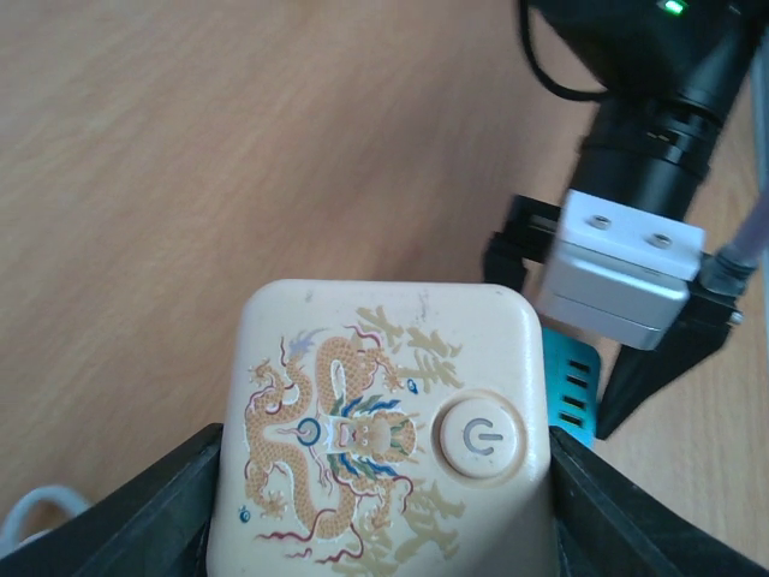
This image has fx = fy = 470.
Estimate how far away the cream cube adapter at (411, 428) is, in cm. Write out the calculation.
Physical size ≈ 5.5 cm
Endpoints: (225, 428), (547, 428)
Apparent size = 547 − 225 = 322 px
Depth = focal length × physical size ÷ apparent size = 470 × 5.5 ÷ 322 = 8.0 cm
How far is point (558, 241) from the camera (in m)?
0.16
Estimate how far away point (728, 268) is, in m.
0.17
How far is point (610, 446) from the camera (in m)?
0.26
